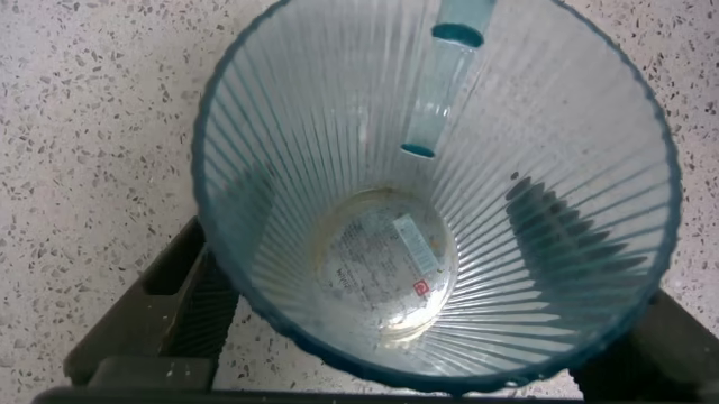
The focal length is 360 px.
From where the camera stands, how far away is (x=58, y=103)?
17.3 centimetres

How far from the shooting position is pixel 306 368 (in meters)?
0.169

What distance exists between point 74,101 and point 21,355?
12.1cm

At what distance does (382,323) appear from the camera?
0.523 ft

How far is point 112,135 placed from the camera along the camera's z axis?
0.568 ft

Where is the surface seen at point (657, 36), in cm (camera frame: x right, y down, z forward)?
(15.5, -8.4, 18.3)

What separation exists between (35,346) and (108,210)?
7.0 centimetres

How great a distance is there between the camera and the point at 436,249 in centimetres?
16.0

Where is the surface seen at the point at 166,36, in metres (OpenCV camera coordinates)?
(-0.091, -0.081, 0.176)

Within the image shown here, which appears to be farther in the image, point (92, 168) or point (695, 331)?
point (92, 168)

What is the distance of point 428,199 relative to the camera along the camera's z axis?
0.534 ft

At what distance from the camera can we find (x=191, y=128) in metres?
0.174

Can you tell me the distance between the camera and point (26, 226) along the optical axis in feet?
0.556

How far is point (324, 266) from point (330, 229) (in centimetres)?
1.7

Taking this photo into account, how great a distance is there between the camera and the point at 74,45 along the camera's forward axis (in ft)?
0.574

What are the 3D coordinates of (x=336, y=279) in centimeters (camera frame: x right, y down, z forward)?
(-0.7, 3.5, 16.2)

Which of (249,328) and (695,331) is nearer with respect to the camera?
(695,331)

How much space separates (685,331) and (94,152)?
0.220m

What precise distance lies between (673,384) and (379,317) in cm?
10.8

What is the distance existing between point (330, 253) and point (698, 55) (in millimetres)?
210

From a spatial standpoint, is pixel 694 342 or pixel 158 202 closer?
pixel 694 342
